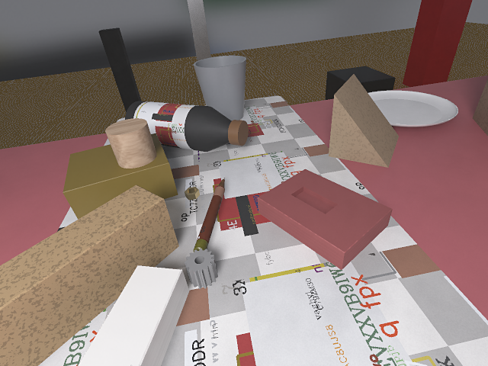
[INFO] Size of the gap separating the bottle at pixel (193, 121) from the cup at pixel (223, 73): 4.6 cm
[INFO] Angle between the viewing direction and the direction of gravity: 55 deg
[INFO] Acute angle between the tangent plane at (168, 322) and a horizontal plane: 90 deg
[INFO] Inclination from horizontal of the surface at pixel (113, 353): 0 deg
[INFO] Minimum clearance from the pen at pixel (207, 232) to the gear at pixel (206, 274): 0.8 cm
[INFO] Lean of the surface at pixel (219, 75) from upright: 8 deg
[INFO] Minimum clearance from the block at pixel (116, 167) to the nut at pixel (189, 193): 1.0 cm
